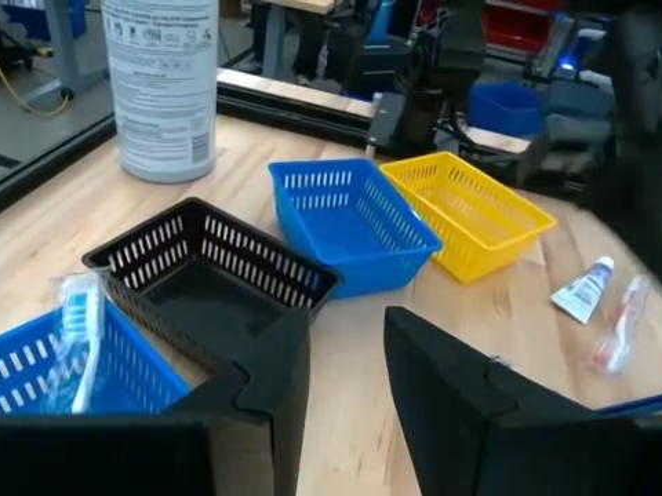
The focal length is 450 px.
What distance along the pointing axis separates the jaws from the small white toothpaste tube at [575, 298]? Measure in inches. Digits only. 11.5
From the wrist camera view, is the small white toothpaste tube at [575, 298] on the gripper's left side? No
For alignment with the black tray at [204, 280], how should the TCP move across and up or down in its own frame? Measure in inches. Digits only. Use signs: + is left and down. +3.9, +3.8
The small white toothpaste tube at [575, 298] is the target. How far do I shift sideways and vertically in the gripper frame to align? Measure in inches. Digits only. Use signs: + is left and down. -9.7, +5.2
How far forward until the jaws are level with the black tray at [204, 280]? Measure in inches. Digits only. 10.0
